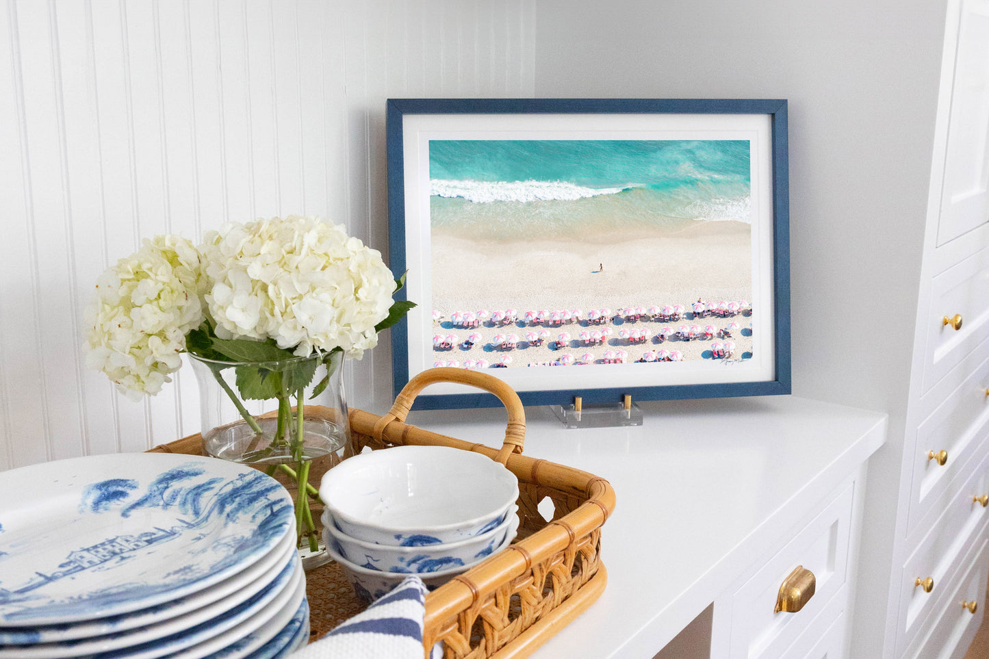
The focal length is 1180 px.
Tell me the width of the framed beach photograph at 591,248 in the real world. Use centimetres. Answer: Close to 51.2 centimetres.
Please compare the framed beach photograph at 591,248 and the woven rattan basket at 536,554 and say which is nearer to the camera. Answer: The woven rattan basket, I think.
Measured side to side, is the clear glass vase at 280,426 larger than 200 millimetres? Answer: No.
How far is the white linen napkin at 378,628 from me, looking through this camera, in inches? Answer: Approximately 32.1 inches.
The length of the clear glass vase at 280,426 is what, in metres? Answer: 0.195 metres or so.
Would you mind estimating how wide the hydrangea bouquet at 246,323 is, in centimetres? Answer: Close to 28.0 centimetres.
